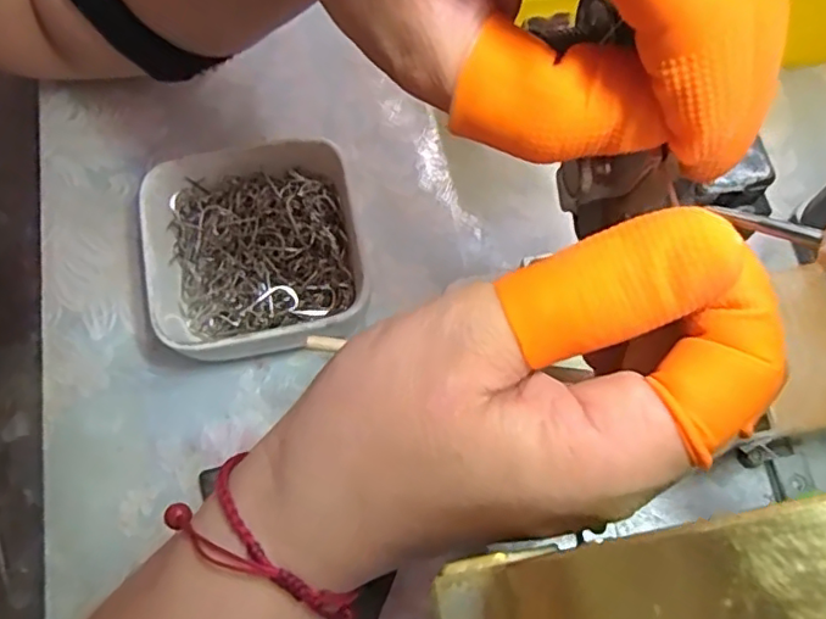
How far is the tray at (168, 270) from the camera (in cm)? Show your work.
Edge pixels: (142, 251), (363, 251)
Actual span ≈ 8.7 cm
Span in pixels = 363 - 142 = 221 px
Focal length ≈ 680 px
Depth = focal length · actual span / span in pixels = 680 · 8.7 / 221 = 26.8 cm
